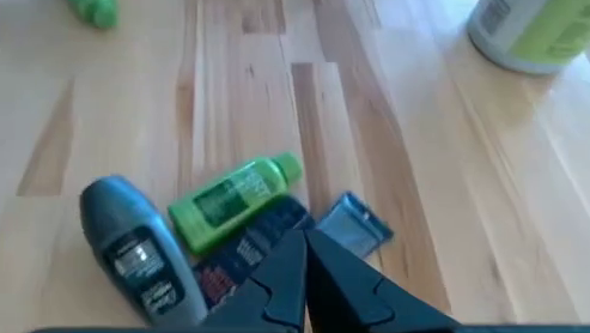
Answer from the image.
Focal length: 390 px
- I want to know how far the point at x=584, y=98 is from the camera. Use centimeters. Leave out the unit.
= 38.2
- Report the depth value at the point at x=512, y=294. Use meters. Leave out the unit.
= 0.272
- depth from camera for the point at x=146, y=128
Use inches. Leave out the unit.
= 12.0
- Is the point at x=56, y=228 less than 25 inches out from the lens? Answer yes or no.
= yes
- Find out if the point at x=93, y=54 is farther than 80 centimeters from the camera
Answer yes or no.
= no
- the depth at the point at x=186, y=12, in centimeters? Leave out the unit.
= 37.9
